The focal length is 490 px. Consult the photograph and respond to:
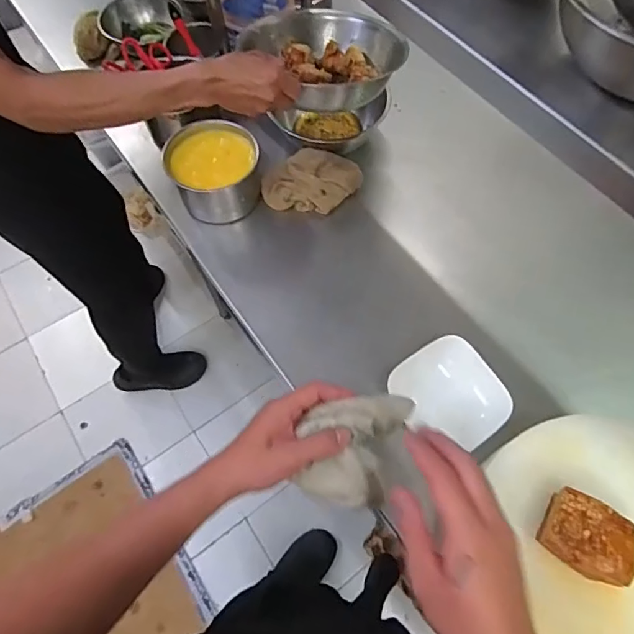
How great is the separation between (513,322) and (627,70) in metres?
0.594

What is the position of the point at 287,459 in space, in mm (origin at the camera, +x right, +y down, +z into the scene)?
(-28, 139, 501)

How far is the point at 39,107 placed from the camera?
637mm

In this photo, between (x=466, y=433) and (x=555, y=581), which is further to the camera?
(x=466, y=433)

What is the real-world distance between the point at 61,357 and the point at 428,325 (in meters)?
1.325

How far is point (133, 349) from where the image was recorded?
1531mm

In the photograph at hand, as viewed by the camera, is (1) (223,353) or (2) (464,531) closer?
(2) (464,531)

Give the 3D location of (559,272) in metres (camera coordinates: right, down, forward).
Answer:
(0.419, -0.076, 0.813)

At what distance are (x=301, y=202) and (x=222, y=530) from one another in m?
1.001

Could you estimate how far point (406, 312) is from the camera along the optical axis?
83.4 centimetres

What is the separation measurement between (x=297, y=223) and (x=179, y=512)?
550 mm

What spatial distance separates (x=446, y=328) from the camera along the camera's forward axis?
31.33 inches

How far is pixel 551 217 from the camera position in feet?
2.618

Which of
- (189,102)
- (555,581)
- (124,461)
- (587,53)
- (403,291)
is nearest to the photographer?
(587,53)

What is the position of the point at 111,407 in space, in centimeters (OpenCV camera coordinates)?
(-63.7, 27.7, 161.0)

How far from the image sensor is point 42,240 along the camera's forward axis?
1211 mm

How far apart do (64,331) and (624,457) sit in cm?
164.2

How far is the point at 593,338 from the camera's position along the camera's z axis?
79.8 centimetres

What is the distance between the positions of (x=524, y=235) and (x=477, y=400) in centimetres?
33.6

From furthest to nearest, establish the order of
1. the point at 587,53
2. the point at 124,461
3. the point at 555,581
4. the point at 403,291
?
1. the point at 124,461
2. the point at 403,291
3. the point at 555,581
4. the point at 587,53

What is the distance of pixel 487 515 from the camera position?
37.7cm

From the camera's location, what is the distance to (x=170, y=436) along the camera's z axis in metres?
1.570
